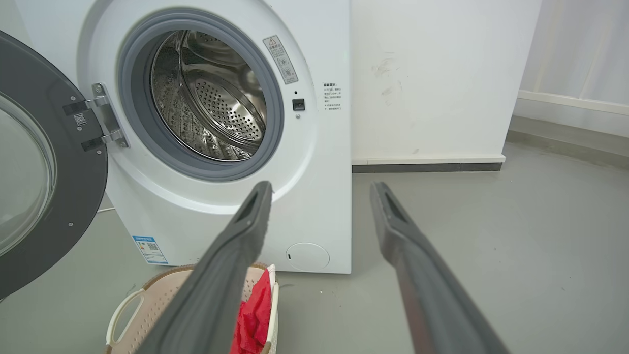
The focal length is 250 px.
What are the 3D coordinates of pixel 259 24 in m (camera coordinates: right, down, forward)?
(-0.092, -0.252, 0.409)

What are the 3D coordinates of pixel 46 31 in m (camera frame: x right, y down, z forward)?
(-0.497, -0.270, 0.434)

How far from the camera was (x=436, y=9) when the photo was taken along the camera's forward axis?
84.1 centimetres

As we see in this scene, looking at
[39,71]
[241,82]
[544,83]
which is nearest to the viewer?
[39,71]

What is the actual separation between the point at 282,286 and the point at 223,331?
0.689 m

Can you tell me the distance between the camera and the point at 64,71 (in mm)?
470

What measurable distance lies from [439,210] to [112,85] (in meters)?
1.012

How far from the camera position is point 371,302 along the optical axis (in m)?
0.636

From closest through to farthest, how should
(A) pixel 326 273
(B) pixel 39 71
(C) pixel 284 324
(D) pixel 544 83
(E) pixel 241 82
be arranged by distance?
(B) pixel 39 71 → (C) pixel 284 324 → (A) pixel 326 273 → (E) pixel 241 82 → (D) pixel 544 83

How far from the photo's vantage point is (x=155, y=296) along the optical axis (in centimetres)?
55.1

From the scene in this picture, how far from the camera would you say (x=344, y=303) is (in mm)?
640

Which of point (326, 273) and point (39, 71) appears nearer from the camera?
point (39, 71)

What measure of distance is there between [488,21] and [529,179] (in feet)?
2.147

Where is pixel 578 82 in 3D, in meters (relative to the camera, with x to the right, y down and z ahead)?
(1.312, -0.471, 1.173)

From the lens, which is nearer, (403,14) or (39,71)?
(39,71)

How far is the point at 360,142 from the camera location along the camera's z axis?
1106mm

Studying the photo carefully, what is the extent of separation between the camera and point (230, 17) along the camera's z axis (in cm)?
40.8

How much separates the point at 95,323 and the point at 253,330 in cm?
47.1

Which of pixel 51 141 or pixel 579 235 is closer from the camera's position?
pixel 51 141

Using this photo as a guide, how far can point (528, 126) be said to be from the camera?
1358 millimetres

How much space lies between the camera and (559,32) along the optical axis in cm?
115.5

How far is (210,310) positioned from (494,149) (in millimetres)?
1292

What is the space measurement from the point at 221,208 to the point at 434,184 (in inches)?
33.91
